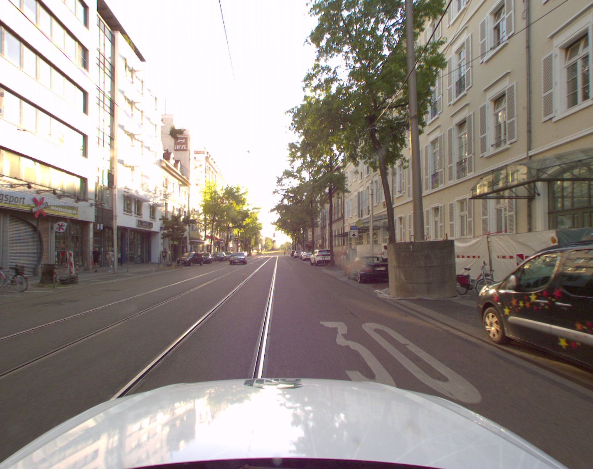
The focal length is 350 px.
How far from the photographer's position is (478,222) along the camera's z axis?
1682 cm

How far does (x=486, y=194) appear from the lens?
13065mm

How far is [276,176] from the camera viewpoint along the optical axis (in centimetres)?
4859

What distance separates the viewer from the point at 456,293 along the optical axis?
1184 cm

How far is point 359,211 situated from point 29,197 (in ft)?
99.5

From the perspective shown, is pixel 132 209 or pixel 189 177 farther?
pixel 189 177

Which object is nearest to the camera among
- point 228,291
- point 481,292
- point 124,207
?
point 481,292

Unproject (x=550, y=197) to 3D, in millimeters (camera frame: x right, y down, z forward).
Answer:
(8639, -1237, 12874)

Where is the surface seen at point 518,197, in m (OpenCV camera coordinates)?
(7.87, -1.30, 13.32)

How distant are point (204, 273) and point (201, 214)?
31087 mm

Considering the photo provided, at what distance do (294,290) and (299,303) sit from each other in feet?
10.5

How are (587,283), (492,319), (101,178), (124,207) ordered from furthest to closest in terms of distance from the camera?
(124,207) → (101,178) → (492,319) → (587,283)

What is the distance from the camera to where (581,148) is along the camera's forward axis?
436 inches

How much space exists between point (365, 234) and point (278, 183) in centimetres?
1686

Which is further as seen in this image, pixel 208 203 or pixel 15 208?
pixel 208 203

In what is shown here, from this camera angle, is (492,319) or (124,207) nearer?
(492,319)

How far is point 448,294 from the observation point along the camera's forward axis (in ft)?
38.0

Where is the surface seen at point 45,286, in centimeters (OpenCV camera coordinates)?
(-1081, 220, 1399)

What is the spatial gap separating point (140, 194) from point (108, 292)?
23838 mm

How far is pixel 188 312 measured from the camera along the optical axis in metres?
8.21

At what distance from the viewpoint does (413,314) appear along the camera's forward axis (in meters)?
8.72

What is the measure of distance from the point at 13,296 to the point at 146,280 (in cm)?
664

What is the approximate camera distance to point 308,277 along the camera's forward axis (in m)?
19.8
